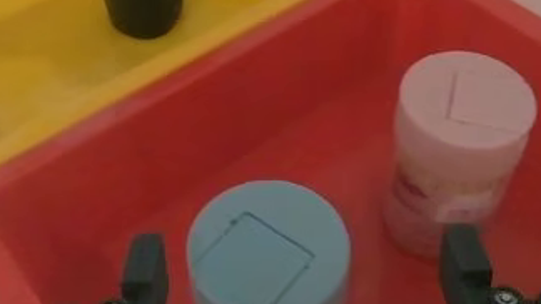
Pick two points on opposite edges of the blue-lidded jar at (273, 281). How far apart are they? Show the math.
Physical size ≈ 4.5 cm
Endpoints: (193, 289), (346, 275)
Size in pixels = √((346 - 193)² + (289 - 275)²) = 154 px
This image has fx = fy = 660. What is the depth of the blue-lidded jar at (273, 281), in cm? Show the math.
Depth = focal length · physical size / size in pixels = 660 · 4.5 / 154 = 19.3 cm
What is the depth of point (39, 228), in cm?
25.3
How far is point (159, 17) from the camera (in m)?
0.375
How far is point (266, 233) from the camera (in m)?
0.202
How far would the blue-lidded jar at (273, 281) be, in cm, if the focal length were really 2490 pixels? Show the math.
Depth = focal length · physical size / size in pixels = 2490 · 4.5 / 154 = 72.8 cm
